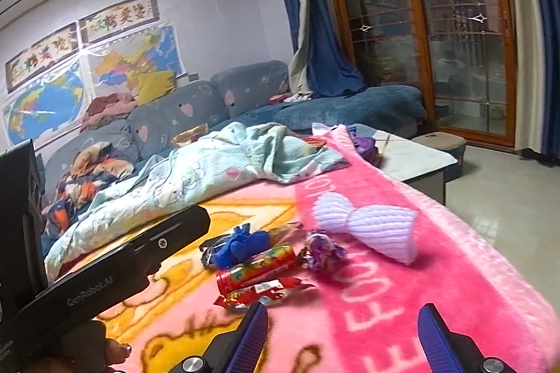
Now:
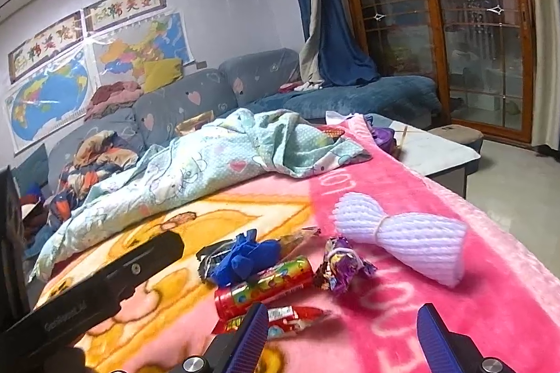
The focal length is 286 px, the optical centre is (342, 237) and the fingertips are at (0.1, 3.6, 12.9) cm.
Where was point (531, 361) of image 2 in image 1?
[473, 320]
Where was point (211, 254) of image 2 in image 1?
[212, 246]
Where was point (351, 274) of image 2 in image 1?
[324, 253]
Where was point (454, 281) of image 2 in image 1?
[410, 259]
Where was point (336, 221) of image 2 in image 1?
[315, 216]
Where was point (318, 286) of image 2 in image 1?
[299, 266]
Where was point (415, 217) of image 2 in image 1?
[375, 208]
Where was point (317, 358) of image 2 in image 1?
[298, 319]
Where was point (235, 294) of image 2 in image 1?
[233, 273]
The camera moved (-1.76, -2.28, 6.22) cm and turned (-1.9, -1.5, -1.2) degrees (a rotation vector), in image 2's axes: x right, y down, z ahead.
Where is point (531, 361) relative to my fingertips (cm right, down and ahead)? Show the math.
Same point in image 1: (473, 320)
Lens distortion: too large to triangulate
Estimated depth: about 15.6 cm
Right of the camera: about 13.4 cm
Down from the camera: about 8.9 cm
Offset = (right, down, depth) - fingertips = (13.4, 8.9, 15.6) - (0.1, 3.6, 12.9) = (13.3, 5.3, 2.7) cm
Between the fingers? no
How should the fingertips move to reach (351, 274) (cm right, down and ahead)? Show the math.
Same point in image 1: (324, 253)
Lens distortion: small
With the camera's turn undone = (324, 253) rotated by (1.9, 1.5, 1.2) degrees = (331, 243)
Parallax in y = 243 - 274 = -31 px
Pixels from centre = 243 - 237 = 6 px
Depth = (focal length * move down - pixels from centre * move ahead) / parallax = (286 * (-2.28) - 6 * 6.22) / (-31) = (-652.08 - 37.32) / (-31) = -689.4 / (-31) = 22.2 cm
Right of the camera = (x - centre x) * depth / focal length = (351 - 342) * 22.2 / 286 = 0.7 cm
Down from the camera = (y - centre y) * depth / focal length = (274 - 237) * 22.2 / 286 = 2.9 cm
Offset = (right, down, depth) - fingertips = (0.7, 2.9, 22.2) - (0.1, 3.6, 12.9) = (0.6, -0.7, 9.3) cm
Between the fingers? no
